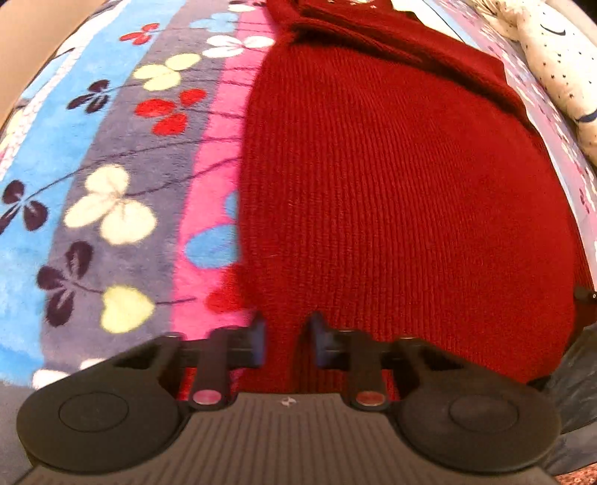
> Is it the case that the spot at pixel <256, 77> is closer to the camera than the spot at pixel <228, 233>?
No
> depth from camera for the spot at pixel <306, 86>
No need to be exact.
221 millimetres
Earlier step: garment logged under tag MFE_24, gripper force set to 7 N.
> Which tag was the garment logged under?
MFE_24
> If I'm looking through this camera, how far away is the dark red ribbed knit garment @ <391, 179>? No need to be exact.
205 millimetres
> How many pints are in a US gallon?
8 pints
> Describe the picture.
A dark red ribbed knit garment lies on a colorful floral blanket, with a black two-fingered gripper in the foreground.
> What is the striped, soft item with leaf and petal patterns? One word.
Blanket
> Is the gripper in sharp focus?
No, it's slightly blurry
